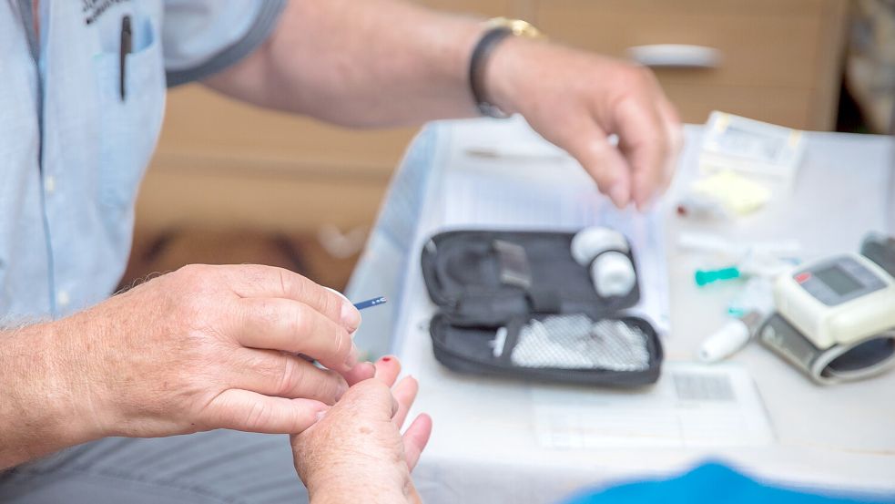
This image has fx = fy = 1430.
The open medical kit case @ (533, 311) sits 0.951 metres from the camera.
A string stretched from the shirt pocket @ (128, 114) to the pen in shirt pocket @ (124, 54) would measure 0.046 metres.
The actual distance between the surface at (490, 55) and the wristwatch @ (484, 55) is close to 0.004 metres.
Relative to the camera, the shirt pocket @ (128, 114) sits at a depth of 1.050 metres.
